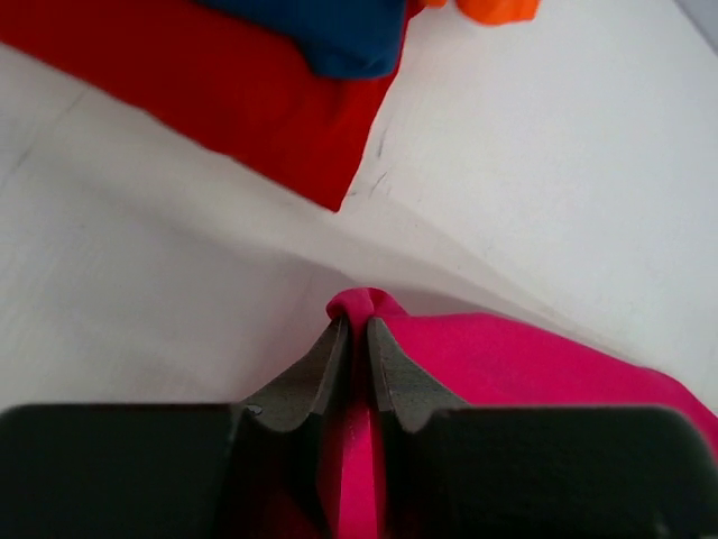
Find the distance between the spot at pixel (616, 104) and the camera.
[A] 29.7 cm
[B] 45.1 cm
A

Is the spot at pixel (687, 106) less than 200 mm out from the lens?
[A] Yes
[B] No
B

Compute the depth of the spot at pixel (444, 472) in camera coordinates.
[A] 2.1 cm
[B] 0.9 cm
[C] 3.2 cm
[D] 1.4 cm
C

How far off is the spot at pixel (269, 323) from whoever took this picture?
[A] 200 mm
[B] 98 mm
A

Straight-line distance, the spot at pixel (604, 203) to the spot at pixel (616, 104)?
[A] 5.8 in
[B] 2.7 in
B

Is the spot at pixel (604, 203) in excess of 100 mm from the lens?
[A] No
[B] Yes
B

